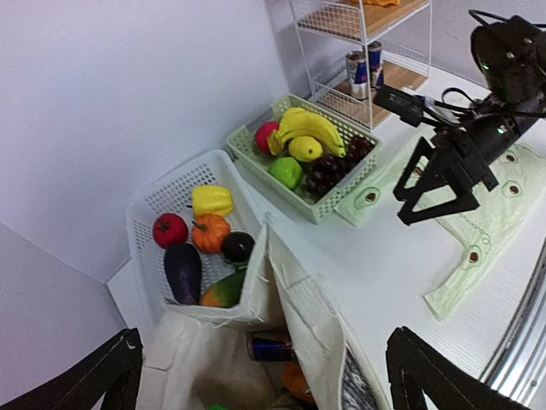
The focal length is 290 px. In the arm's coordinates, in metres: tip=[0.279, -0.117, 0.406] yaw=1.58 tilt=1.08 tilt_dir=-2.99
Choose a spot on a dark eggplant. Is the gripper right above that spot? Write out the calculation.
Dark eggplant: at (237, 245)
Spot straight below the gripper: (330, 371)
Offset right in the image ≈ -0.145 m
Offset up in the image ≈ 0.225 m
Image right, in the arm's axes = (cos(yaw), sin(yaw)) = (cos(1.58), sin(1.58)) = (-0.009, 1.000)
Image up, in the arm's axes = (-sin(yaw), cos(yaw)) = (-1.000, -0.009)
Move = offset right × image right + offset up × image up = -0.145 × (-0.009, 1.000) + 0.225 × (-1.000, -0.009) = (-0.224, -0.147) m
Goal = tip + move = (0.279, -0.117) + (-0.224, -0.147) = (0.055, -0.264) m
Length of the move = √((-0.224)² + (-0.147)²) = 0.268 m
Lined up (within 0.02 m)? 0.268 ≥ 0.02, so no
